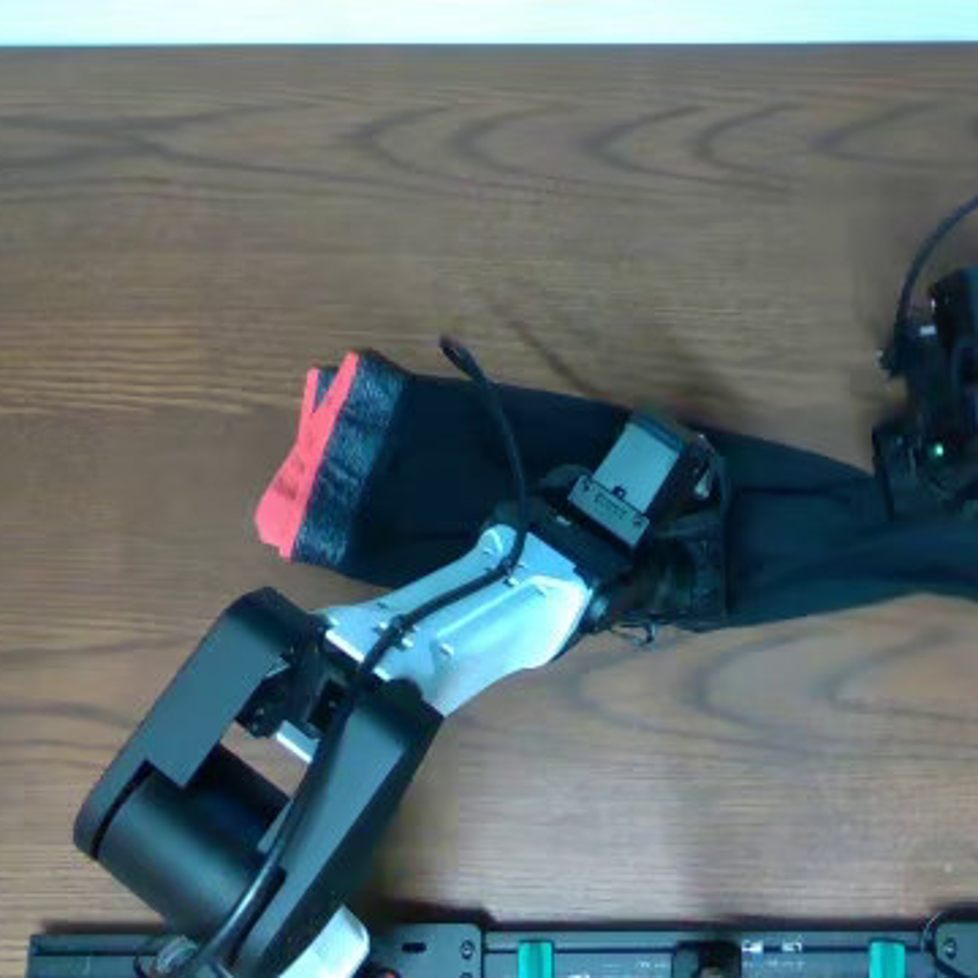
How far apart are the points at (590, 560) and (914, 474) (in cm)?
29.6
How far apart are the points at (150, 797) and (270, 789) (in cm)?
4.4
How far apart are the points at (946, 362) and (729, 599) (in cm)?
20.3
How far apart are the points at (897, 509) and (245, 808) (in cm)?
51.0
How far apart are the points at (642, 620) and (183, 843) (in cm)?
41.2
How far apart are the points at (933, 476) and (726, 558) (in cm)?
15.5
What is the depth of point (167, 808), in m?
0.460
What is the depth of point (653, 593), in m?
0.768
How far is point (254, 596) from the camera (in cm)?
47.7
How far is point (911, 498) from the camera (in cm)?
84.7
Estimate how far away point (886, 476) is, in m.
0.847
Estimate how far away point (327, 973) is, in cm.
65.1
